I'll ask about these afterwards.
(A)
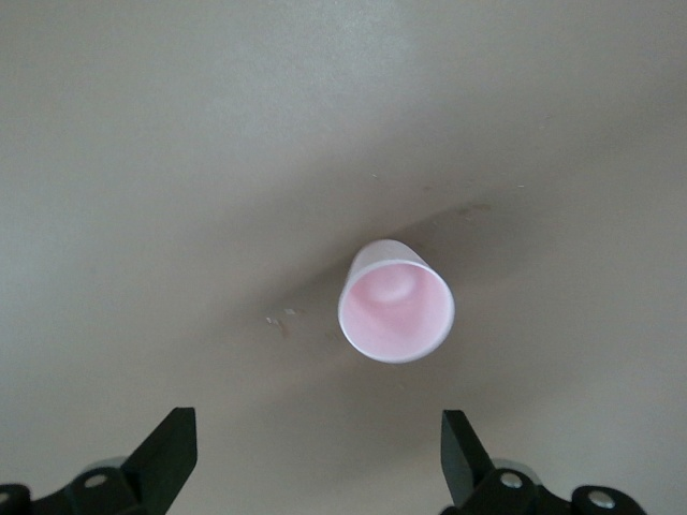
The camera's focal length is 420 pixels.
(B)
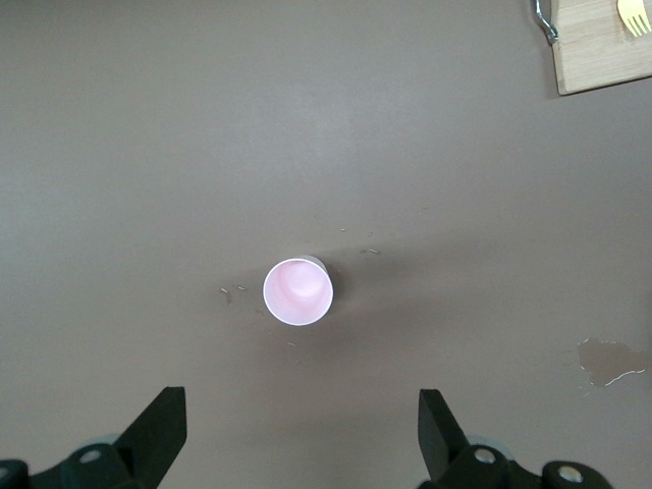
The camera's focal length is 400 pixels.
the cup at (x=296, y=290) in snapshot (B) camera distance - 0.51 metres.
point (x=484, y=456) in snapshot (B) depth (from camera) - 0.10 metres.
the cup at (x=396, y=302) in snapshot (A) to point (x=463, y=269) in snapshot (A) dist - 0.06 metres.
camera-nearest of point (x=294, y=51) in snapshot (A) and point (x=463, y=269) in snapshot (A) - Point (x=294, y=51) in snapshot (A).
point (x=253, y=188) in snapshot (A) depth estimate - 0.33 metres.
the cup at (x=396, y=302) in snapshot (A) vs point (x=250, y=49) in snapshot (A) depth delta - 0.06 metres.
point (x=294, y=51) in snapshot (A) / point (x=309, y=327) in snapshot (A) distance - 0.22 metres.
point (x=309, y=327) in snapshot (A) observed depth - 0.37 metres.
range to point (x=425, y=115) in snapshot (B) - 0.48 metres.
